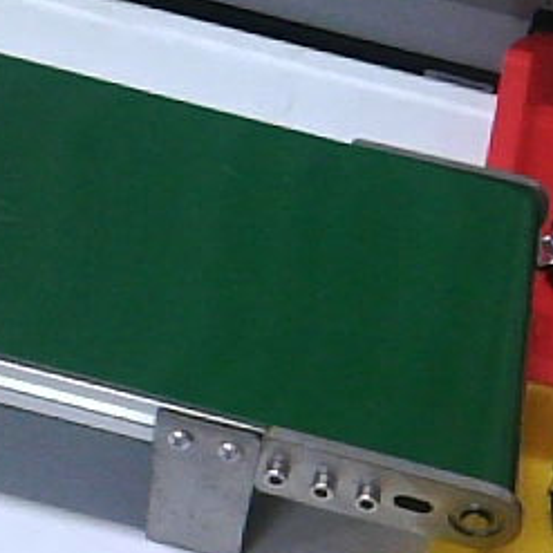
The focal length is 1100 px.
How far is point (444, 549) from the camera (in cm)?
35.5
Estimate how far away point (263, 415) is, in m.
0.33
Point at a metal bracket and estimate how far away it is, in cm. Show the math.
Position in the image: (204, 457)
Edge pixels: (152, 474), (251, 493)
Apparent span = √((251 - 152)² + (493 - 474)²) = 101 px
Real span ≈ 3.2 cm
Depth = focal length · real span / apparent span = 1100 · 3.2 / 101 = 34.9 cm
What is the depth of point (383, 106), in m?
0.58
